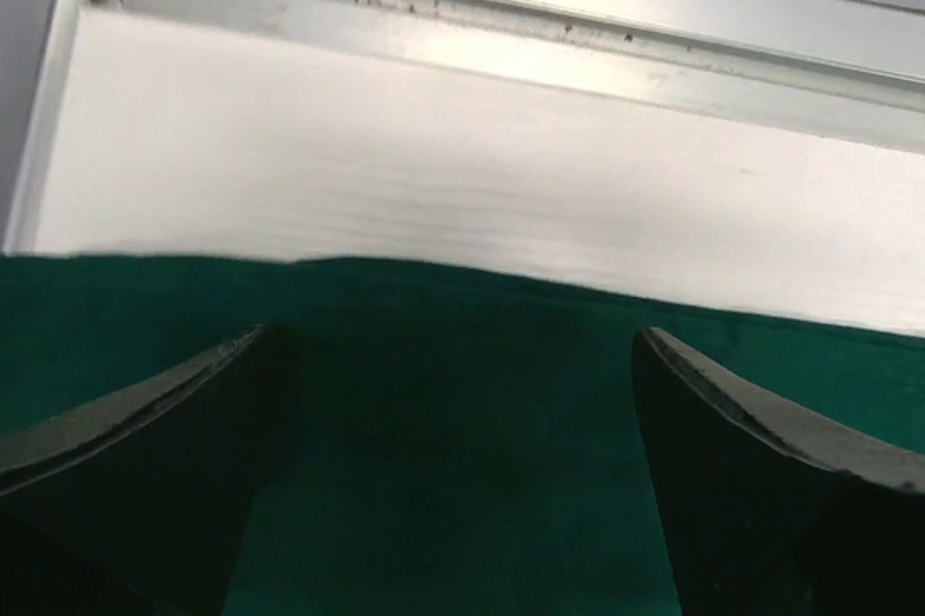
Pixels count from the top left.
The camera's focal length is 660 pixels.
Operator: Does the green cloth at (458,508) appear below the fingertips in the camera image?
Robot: yes
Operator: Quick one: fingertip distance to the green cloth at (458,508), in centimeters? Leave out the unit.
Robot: 4.5
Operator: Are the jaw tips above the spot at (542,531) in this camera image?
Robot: yes
